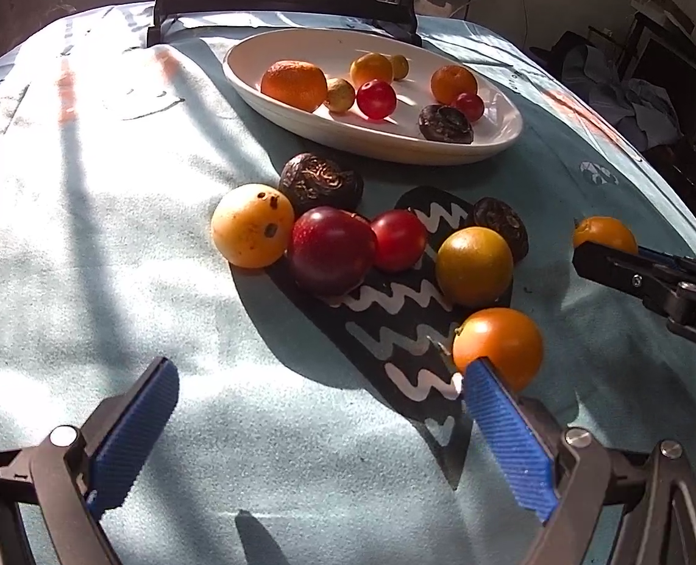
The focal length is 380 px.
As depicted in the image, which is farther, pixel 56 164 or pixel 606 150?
pixel 606 150

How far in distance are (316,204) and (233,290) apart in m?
0.059

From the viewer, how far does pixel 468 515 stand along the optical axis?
0.119 m

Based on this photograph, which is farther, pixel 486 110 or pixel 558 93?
pixel 558 93

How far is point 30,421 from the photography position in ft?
0.332

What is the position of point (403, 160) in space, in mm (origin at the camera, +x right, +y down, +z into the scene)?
(35, -75, 222)

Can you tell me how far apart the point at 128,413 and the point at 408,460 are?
0.099 metres

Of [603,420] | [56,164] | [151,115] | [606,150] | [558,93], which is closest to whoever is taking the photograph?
[603,420]

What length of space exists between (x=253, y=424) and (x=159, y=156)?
17.4cm

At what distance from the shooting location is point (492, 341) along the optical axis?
0.139 m

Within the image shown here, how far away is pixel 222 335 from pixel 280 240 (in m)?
0.048

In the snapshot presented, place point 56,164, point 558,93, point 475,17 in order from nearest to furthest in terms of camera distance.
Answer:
point 56,164, point 558,93, point 475,17

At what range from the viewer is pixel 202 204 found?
0.615ft

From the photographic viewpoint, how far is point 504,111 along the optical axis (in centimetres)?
29.4

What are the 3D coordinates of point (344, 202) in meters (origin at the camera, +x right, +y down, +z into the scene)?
(-0.002, -0.041, 0.190)

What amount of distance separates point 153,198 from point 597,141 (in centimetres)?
46.7

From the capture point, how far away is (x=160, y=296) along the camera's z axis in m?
0.152

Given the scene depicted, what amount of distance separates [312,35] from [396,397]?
0.365 metres

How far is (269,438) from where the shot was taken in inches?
4.99

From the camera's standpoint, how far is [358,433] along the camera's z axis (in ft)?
0.439

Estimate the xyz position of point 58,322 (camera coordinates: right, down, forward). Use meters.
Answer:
(-0.127, 0.021, 0.129)

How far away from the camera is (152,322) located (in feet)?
0.471

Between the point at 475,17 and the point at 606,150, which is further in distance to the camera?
the point at 475,17
